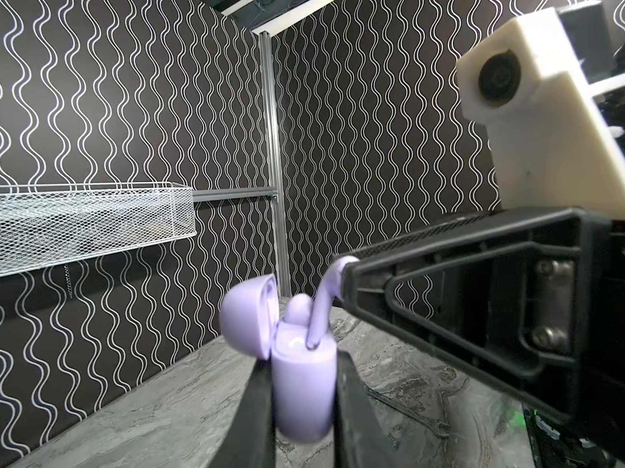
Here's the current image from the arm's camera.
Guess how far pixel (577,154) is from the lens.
10.0 centimeters
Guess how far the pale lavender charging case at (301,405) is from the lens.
7.4 centimeters
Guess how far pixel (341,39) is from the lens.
80.3 centimeters
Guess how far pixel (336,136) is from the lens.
87.2 centimeters
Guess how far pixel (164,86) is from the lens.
67.3 centimeters
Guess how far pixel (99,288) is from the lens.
56.8 centimeters
